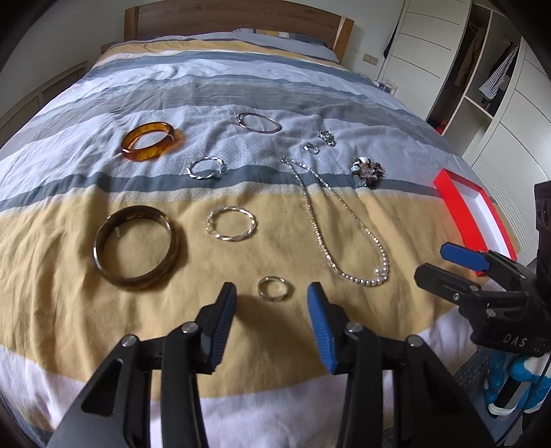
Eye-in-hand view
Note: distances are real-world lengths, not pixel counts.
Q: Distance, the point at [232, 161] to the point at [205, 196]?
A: about 0.059m
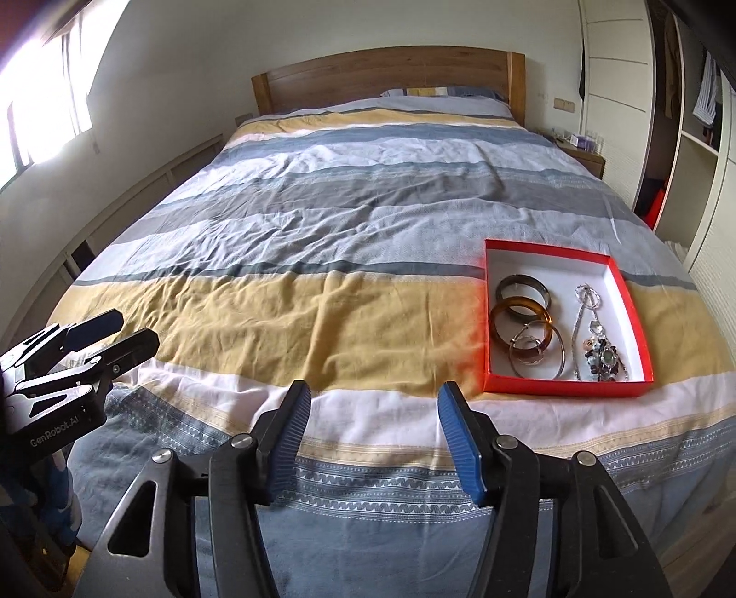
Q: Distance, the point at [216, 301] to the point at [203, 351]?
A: about 0.098m
